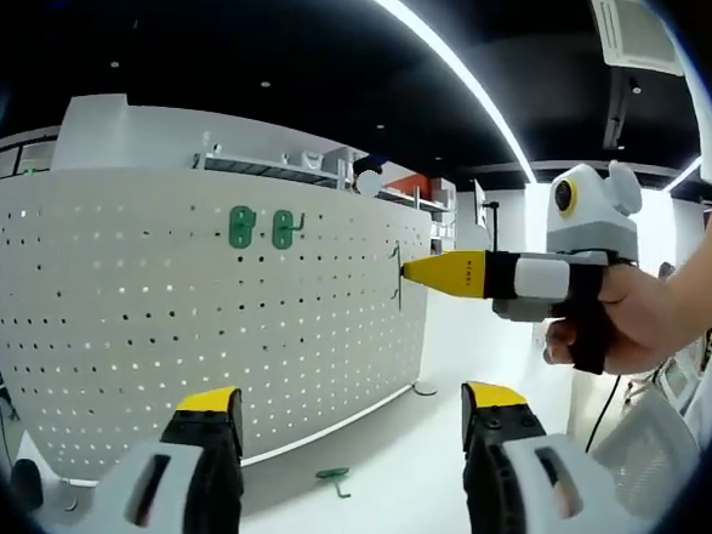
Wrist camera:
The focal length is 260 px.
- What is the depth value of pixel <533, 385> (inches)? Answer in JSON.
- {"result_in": 17.7}
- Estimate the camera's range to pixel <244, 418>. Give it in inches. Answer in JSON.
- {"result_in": 10.0}
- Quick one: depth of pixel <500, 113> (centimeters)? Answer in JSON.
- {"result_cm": 214.8}
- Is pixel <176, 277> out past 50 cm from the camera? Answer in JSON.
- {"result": false}
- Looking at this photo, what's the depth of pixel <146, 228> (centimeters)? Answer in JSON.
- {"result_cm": 17.6}
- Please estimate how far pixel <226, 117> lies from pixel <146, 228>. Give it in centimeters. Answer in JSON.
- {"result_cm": 291.3}
